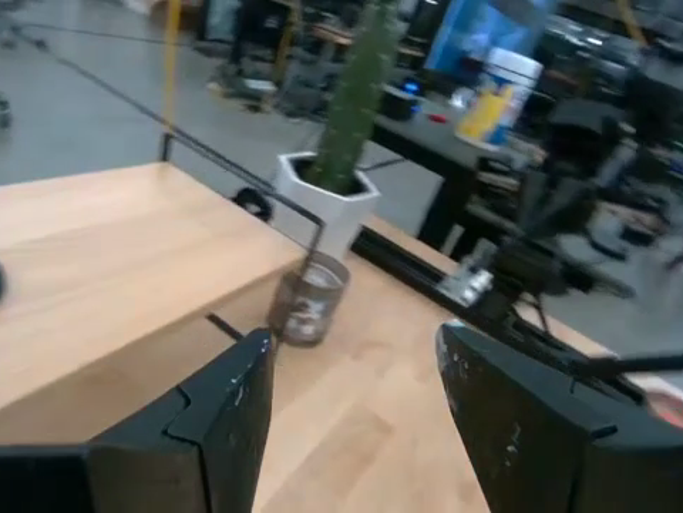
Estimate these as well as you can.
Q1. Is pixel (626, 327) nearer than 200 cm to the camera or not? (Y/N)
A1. N

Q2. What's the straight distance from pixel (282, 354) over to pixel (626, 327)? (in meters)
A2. 3.239 m

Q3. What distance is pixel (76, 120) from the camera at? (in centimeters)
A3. 304.3 cm

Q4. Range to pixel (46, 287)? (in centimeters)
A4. 27.3 cm

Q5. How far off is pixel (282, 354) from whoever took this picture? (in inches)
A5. 20.4 in

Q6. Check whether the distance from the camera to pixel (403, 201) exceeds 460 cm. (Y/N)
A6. N

